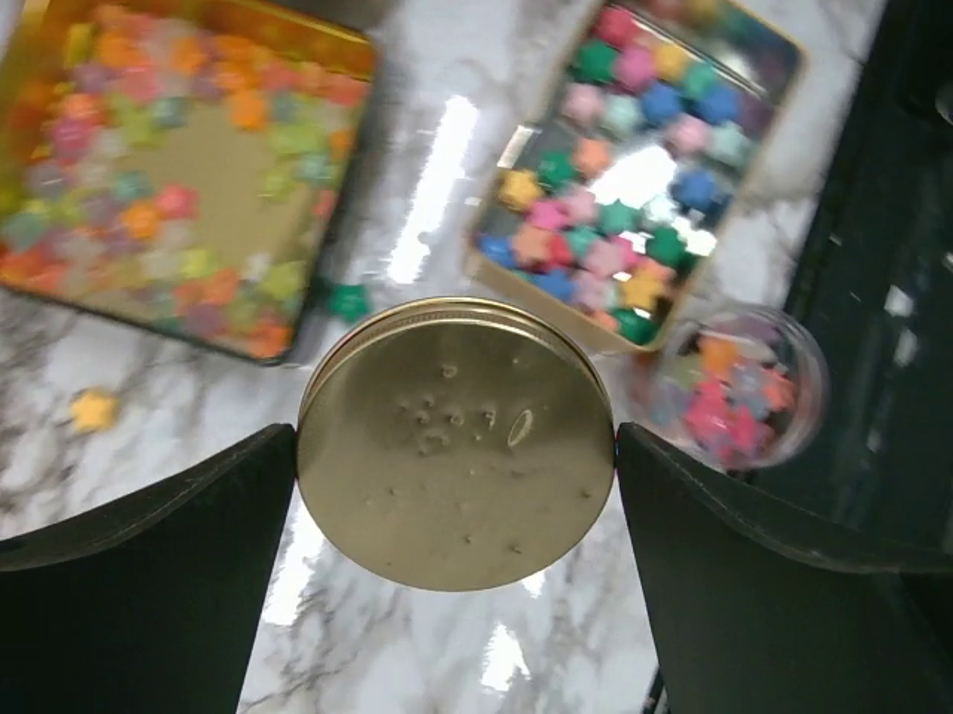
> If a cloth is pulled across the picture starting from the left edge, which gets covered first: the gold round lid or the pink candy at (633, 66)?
The gold round lid.
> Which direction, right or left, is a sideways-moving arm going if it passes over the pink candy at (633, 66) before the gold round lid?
Left.
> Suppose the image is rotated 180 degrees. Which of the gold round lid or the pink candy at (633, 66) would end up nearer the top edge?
The gold round lid.
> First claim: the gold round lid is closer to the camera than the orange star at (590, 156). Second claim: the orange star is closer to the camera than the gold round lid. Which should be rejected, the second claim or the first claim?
The second claim.
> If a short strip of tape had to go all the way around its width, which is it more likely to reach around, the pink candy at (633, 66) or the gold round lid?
The pink candy.
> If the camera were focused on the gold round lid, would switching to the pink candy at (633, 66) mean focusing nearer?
No.
